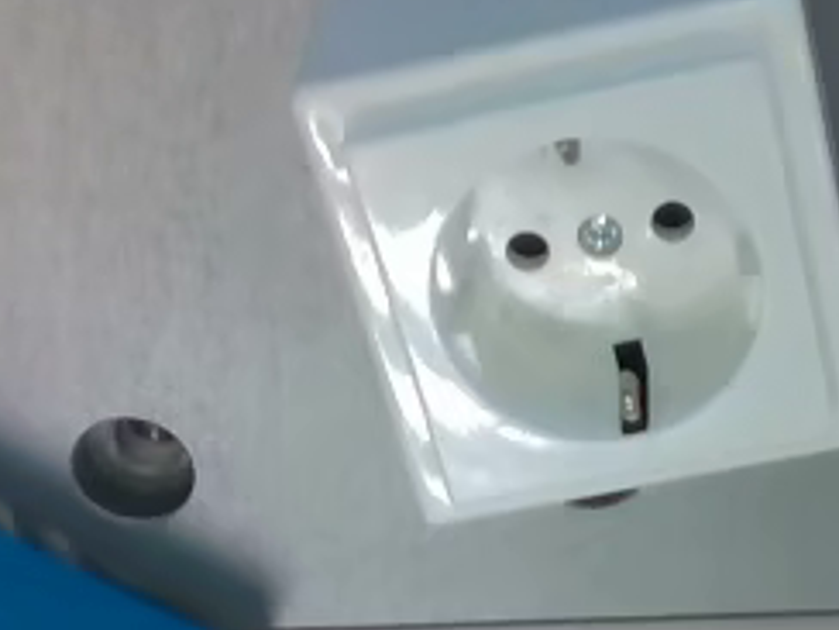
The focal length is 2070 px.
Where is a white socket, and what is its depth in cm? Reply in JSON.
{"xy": [562, 122], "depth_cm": 23.4}
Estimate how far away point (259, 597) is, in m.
0.32
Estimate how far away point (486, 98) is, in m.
0.23
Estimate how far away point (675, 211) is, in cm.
25.3
